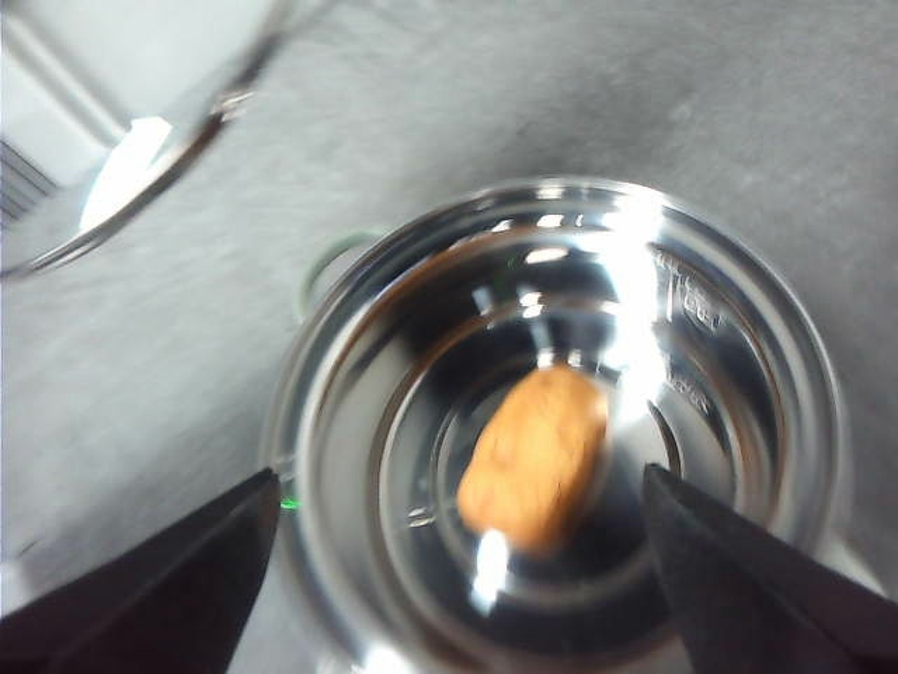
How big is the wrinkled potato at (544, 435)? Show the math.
Actual size ≈ 8.6 cm
Edges: (504, 532), (573, 369)
Size in the image = √((573 − 504)² + (532 − 369)²) = 177 px
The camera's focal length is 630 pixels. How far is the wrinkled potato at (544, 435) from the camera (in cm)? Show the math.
Distance from the camera = focal length × actual size ÷ size in the image = 630 × 8.6 ÷ 177 = 30.6 cm
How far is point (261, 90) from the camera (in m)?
0.635
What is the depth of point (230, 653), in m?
0.104
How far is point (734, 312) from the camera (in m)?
0.279
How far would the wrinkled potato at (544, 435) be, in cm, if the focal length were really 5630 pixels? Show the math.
Distance from the camera = focal length × actual size ÷ size in the image = 5630 × 8.6 ÷ 177 = 273.5 cm
